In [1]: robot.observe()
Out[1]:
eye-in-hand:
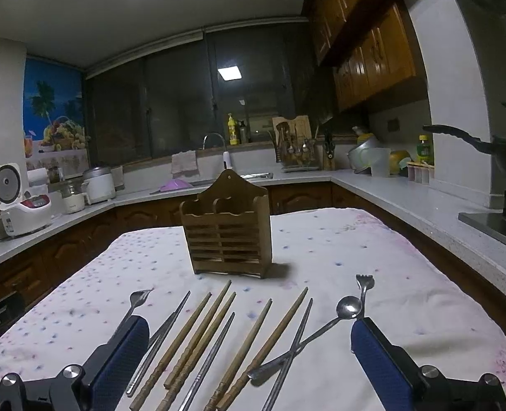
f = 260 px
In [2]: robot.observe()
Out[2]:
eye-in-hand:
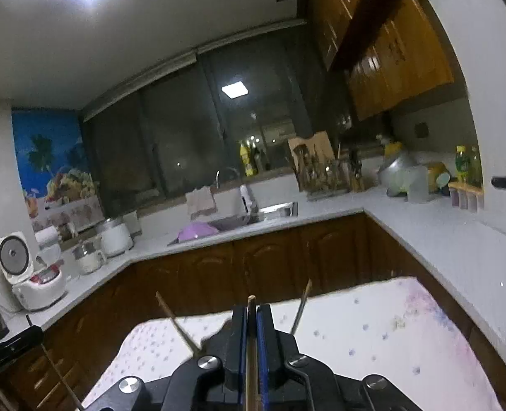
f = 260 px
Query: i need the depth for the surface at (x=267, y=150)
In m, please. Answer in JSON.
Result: {"result_m": 1.95}
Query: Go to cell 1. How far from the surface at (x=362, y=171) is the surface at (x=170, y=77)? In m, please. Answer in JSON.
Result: {"result_m": 1.87}
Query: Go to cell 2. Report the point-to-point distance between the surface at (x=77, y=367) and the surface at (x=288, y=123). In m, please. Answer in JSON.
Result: {"result_m": 2.09}
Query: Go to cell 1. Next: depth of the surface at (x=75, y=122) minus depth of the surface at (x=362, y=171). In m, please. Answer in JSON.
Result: {"result_m": 0.57}
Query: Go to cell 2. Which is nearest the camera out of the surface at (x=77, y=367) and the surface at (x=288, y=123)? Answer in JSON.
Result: {"result": "surface at (x=77, y=367)"}
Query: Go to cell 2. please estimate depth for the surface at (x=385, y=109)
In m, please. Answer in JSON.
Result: {"result_m": 1.18}
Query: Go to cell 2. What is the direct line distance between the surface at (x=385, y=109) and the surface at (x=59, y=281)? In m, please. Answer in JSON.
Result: {"result_m": 1.95}
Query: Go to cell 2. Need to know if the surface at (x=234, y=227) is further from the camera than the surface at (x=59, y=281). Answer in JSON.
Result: {"result": true}
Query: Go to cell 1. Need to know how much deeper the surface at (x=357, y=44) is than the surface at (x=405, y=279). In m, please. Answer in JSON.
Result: {"result_m": 0.91}
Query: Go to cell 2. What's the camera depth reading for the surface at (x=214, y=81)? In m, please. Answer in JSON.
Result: {"result_m": 1.95}
